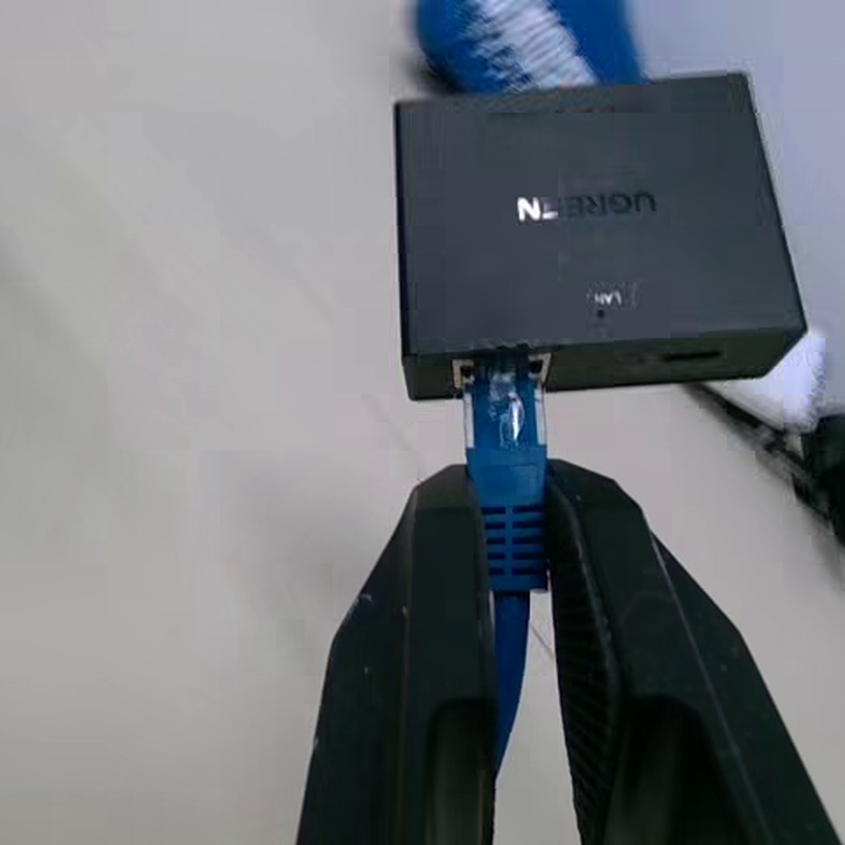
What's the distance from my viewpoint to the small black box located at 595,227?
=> approx. 10.0 cm
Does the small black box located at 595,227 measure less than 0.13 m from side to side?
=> yes
